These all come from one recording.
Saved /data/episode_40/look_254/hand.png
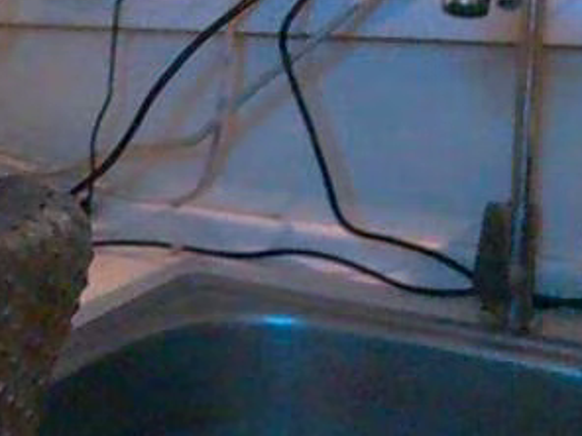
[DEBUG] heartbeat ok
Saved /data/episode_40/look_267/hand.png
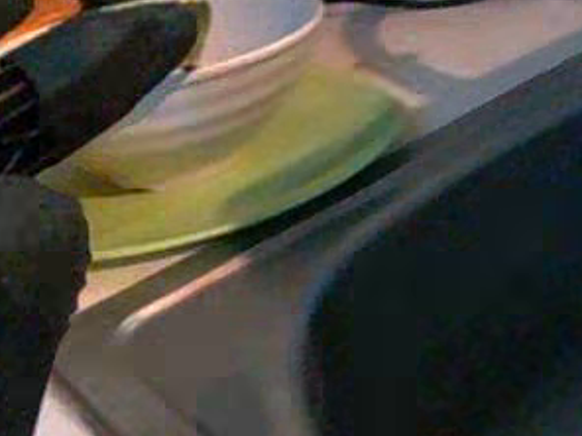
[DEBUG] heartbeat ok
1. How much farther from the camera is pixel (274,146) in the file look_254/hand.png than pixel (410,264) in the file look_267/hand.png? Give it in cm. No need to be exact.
33 centimeters
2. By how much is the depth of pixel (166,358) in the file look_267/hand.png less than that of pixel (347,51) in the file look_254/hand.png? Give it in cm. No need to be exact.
35 centimeters
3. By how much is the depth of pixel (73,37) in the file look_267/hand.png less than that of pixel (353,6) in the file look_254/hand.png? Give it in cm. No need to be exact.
35 centimeters
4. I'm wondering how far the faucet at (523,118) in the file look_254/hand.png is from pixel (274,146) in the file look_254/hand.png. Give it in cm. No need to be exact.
22 centimeters
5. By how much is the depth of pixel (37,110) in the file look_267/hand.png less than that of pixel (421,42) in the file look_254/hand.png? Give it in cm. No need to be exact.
40 centimeters
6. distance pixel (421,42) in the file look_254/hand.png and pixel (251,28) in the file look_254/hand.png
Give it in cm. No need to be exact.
14 centimeters
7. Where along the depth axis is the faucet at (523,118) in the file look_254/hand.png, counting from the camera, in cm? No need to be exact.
52 centimeters
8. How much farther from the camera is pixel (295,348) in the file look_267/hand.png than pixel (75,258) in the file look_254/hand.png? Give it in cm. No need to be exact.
16 centimeters
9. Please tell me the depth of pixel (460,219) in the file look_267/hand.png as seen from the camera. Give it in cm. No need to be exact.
34 centimeters
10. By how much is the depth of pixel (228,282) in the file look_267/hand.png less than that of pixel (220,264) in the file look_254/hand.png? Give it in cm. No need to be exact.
38 centimeters
